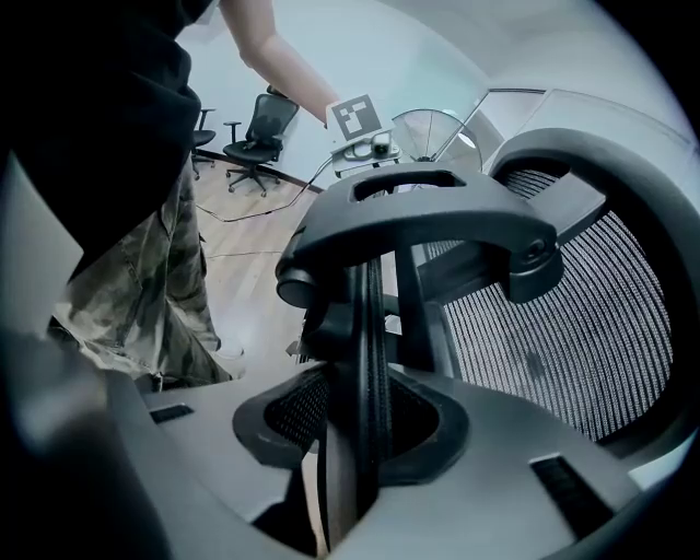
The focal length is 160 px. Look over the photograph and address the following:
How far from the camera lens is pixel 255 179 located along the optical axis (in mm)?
1546

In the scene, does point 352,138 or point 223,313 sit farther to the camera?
point 223,313

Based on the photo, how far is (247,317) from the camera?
36.24 inches

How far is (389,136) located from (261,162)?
5.711 feet

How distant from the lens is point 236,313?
901mm

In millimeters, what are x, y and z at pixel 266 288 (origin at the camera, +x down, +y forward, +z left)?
(47, 1079, 601)

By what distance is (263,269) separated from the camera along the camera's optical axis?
1142 millimetres

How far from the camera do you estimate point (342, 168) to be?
220 millimetres

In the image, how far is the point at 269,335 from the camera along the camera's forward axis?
3.049ft

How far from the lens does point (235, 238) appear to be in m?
1.163

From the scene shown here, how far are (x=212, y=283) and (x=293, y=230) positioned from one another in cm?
85.7

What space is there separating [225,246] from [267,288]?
501 mm

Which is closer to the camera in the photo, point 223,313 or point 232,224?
point 223,313

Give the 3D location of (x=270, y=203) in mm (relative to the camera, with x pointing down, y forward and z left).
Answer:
(-823, 1558, 865)

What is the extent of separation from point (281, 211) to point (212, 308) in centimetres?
116.0

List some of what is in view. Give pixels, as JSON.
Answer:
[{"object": "headrest bracket", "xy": [421, 224]}]

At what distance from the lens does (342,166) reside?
218mm

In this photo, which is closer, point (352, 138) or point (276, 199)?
point (352, 138)
